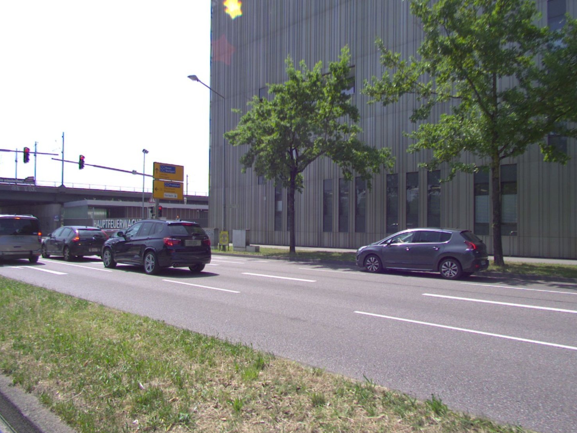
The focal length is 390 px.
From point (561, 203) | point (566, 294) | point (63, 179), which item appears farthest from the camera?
point (63, 179)

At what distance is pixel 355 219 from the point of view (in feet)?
86.5

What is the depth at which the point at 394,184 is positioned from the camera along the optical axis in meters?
24.7

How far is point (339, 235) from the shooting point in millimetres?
27158

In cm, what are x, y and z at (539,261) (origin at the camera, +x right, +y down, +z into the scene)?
(1141, 196, 1801)

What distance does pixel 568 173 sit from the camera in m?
19.0

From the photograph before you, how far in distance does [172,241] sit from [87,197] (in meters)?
60.3

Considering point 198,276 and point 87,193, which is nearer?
point 198,276

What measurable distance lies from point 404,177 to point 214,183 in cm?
1820

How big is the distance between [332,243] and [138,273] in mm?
17086

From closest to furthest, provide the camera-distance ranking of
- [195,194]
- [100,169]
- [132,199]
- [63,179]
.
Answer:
[100,169], [63,179], [132,199], [195,194]

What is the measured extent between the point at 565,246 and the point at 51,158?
2823 centimetres

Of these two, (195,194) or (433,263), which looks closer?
(433,263)

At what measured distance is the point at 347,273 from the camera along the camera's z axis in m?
13.6

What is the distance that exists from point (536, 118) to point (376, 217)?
460 inches

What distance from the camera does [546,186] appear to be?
19527mm

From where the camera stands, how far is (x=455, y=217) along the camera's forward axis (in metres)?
22.3

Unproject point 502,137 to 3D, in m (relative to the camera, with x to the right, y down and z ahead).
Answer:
(7.78, -2.78, 14.36)

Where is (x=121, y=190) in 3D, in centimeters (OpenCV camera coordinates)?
(-2819, -421, 6576)

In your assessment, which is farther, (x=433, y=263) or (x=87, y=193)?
(x=87, y=193)

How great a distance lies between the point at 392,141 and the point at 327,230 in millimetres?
7311

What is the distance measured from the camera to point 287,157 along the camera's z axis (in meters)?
22.8

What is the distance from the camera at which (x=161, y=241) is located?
1146cm
